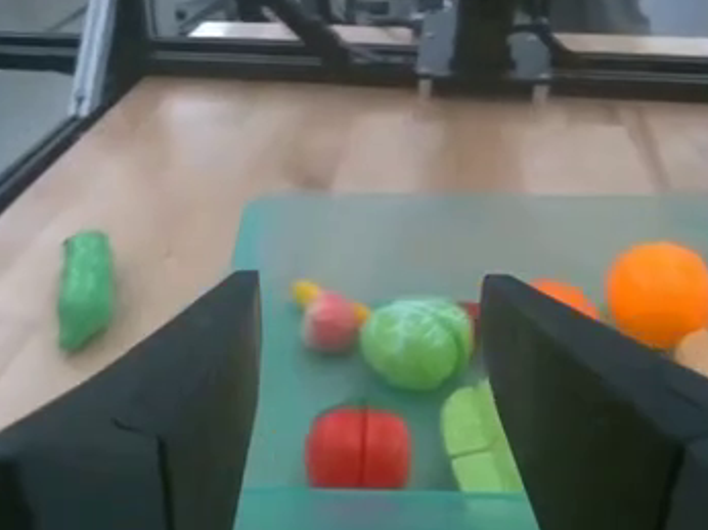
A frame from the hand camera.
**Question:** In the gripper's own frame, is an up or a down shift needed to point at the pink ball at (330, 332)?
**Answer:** down

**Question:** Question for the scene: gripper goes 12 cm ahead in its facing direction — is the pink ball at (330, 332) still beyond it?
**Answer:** yep

